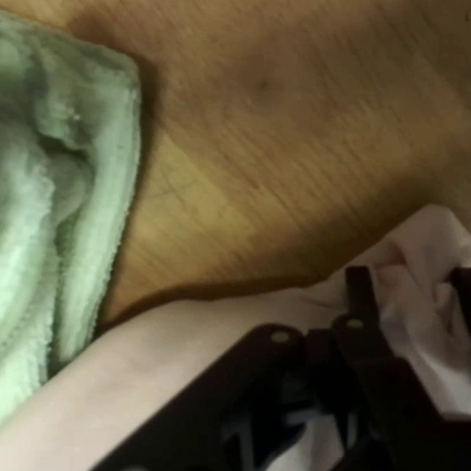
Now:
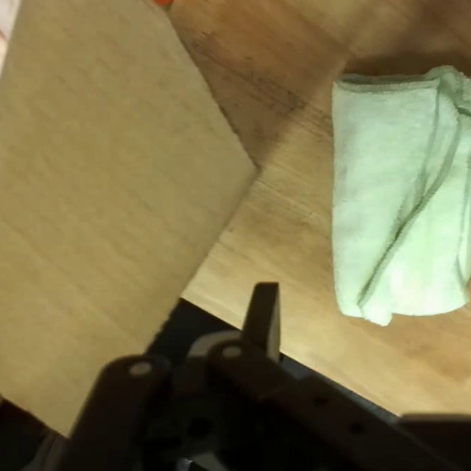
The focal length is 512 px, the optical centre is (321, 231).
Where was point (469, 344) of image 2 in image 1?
out of view
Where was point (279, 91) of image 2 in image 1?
out of view
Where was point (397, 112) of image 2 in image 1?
out of view
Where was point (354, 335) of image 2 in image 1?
out of view
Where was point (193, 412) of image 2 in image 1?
on the gripper
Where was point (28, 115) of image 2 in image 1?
out of view
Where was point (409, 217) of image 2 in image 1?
out of view
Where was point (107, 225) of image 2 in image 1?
out of view
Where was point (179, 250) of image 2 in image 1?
out of view
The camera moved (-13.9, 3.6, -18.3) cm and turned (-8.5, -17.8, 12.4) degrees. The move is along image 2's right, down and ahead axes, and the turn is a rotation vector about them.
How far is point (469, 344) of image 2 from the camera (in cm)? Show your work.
Same point in image 1: out of view, so can't triangulate
Depth by eye ≈ 45.9 cm
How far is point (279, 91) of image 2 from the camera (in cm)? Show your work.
Same point in image 1: out of view, so can't triangulate
Depth by eye ≈ 35.6 cm
